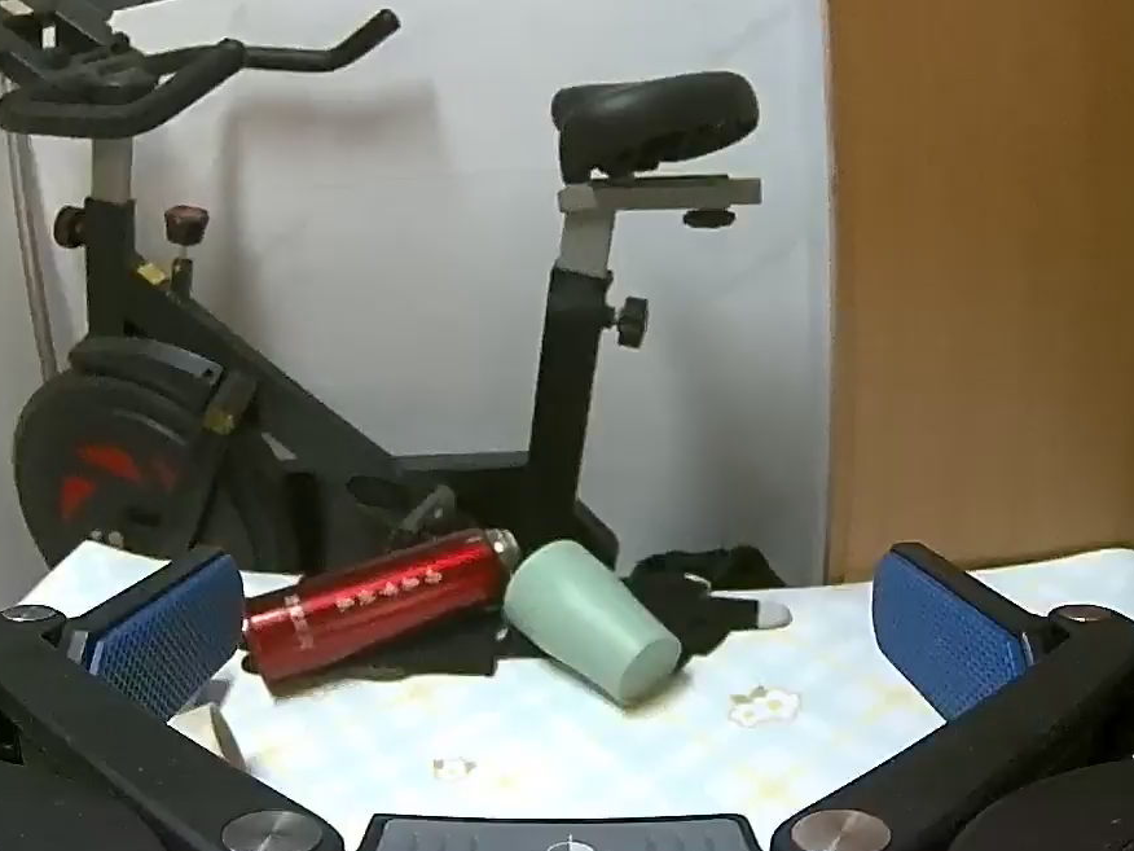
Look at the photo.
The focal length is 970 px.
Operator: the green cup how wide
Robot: approximately 6.4 cm
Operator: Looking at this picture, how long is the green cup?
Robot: approximately 11.9 cm
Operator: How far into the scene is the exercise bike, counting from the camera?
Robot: approximately 111.2 cm
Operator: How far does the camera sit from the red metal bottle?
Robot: approximately 59.1 cm
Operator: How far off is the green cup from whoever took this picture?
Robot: approximately 59.9 cm
